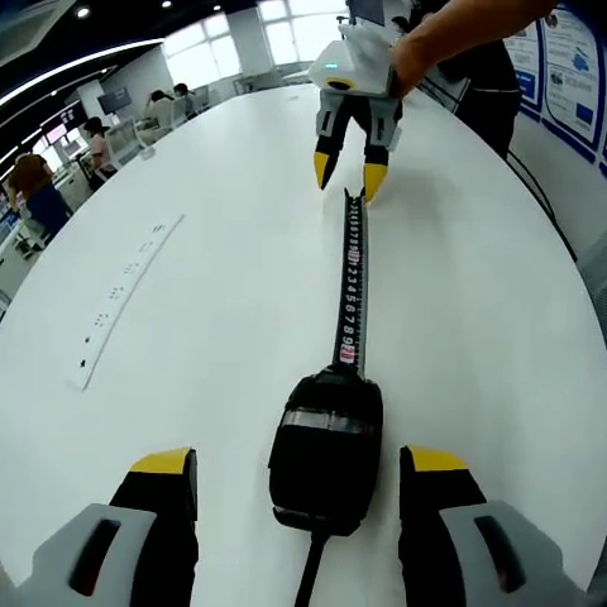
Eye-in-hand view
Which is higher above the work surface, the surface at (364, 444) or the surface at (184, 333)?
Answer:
the surface at (364, 444)
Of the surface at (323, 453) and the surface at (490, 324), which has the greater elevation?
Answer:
the surface at (323, 453)
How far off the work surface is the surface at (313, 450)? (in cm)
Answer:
8.1 centimetres
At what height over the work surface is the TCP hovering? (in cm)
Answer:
5.7 centimetres
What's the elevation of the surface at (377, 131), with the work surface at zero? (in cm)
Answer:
9.5 centimetres
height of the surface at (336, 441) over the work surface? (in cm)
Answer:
8.1 centimetres
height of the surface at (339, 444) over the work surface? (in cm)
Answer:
8.1 centimetres
